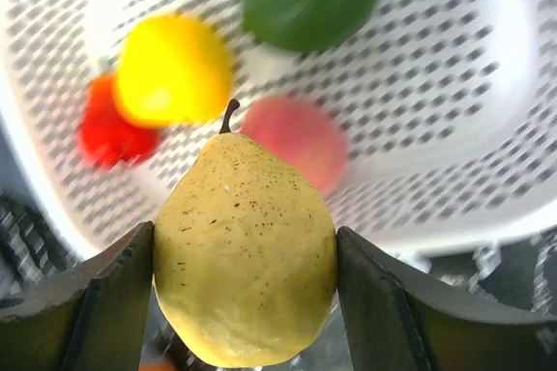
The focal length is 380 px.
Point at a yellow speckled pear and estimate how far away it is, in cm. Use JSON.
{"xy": [246, 249], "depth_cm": 12.1}
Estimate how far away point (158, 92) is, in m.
0.23
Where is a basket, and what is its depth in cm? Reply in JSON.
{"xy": [422, 94], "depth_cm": 24.1}
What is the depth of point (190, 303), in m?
0.12
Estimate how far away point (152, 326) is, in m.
0.42
